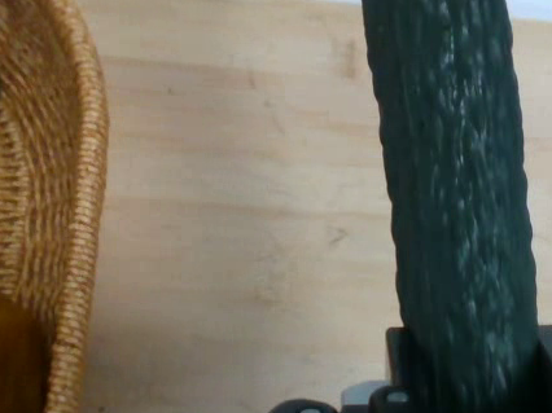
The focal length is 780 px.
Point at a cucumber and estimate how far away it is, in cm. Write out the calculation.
Pixel: (438, 26)
Opposite edges: (394, 238), (529, 221)
Apparent size = √((529 - 394)² + (238 - 221)²) = 136 px
Actual size ≈ 3.1 cm
Distance = focal length × actual size / apparent size = 780 × 3.1 / 136 = 17.8 cm
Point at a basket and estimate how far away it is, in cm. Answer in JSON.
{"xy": [17, 192], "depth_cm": 35.9}
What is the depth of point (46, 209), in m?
0.35
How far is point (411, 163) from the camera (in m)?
0.17
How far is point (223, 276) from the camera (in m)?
0.36
